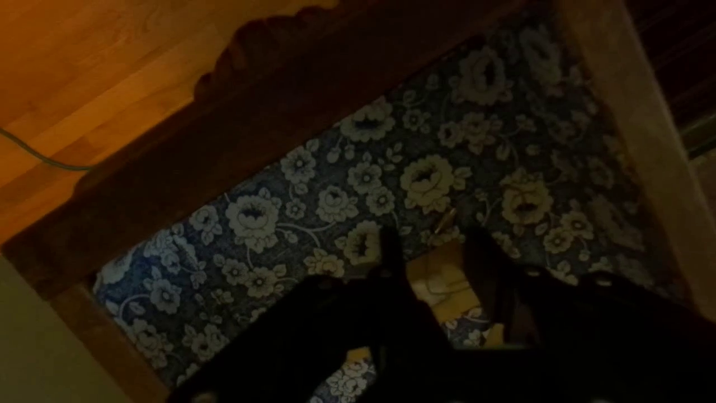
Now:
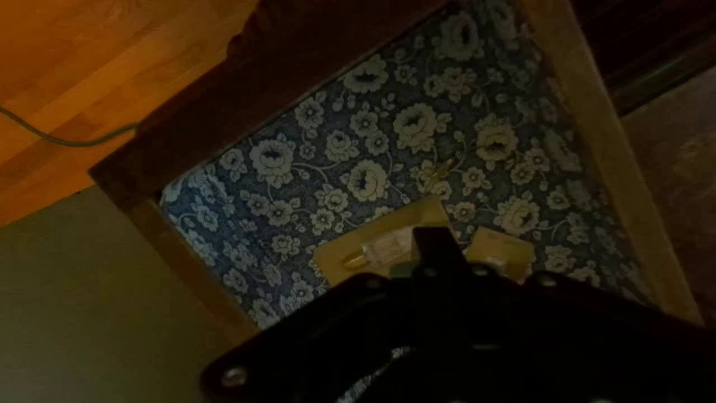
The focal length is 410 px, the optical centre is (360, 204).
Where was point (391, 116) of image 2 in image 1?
[398, 169]
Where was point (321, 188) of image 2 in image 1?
[311, 253]
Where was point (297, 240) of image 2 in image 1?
hidden
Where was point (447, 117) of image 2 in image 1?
[466, 172]
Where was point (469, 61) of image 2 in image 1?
[494, 105]
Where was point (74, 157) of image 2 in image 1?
[74, 181]
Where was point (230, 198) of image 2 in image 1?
[201, 264]
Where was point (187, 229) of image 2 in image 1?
[131, 320]
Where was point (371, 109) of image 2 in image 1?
[374, 162]
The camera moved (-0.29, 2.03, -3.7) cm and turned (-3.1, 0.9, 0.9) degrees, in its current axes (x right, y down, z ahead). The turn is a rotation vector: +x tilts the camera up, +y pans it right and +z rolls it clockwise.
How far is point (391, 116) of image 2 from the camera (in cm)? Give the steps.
Same point in image 1: (398, 169)
Lens distortion: small
Corrected for the turn = (398, 169) rotated by (3.1, -0.9, -0.9) degrees = (391, 146)
Parallax in y = 146 - 116 = 30 px
Pixels from centre = 146 - 204 = -58 px
Depth = (focal length * move down - pixels from centre * move ahead) / parallax = (410 * 2.03 - (-58) * (-3.7)) / 30 = (832.3 - 214.6) / 30 = 617.7 / 30 = 20.6 cm
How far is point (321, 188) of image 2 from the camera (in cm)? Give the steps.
Same point in image 1: (311, 253)
Lens distortion: small
Corrected for the turn = (311, 253) rotated by (3.1, -0.9, -0.9) degrees = (305, 232)
Parallax in y = 232 - 188 = 44 px
Pixels from centre = 232 - 204 = 28 px
Depth = (focal length * move down - pixels from centre * move ahead) / parallax = (410 * 2.03 - 28 * (-3.7)) / 44 = (832.3 - (-103.6)) / 44 = 935.9 / 44 = 21.3 cm
